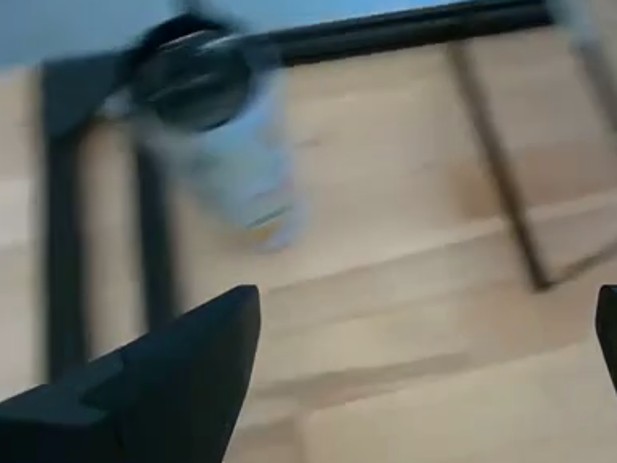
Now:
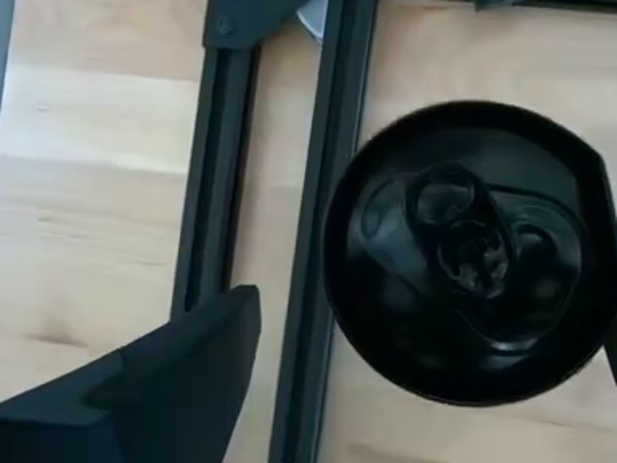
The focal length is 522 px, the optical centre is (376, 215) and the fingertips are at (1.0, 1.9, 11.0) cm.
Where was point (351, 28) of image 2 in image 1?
[147, 106]
